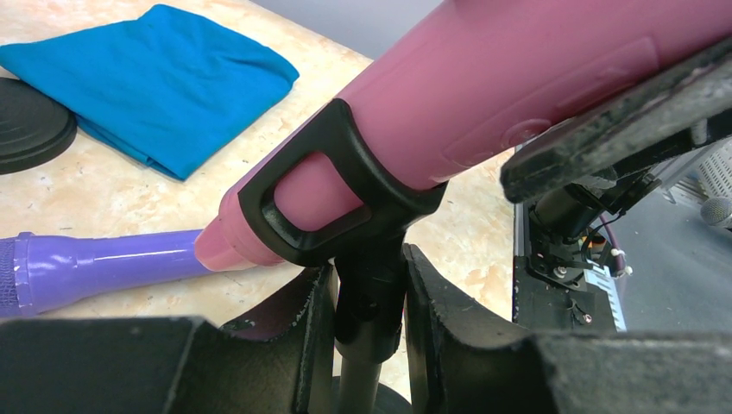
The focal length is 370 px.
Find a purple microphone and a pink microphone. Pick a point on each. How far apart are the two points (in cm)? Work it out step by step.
Purple microphone: pixel (59, 269), depth: about 21.0 cm
Pink microphone: pixel (504, 65), depth: about 6.1 cm
Gap in the image plane: about 20.9 cm
Depth gap = 21.0 - 6.1 = 14.9 cm
Distance = sqrt(gap in the image plane^2 + depth gap^2) = sqrt(20.9^2 + 14.9^2) = 25.7 cm
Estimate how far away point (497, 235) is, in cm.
43.6
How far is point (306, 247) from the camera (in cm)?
10.1
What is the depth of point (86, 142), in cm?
32.8
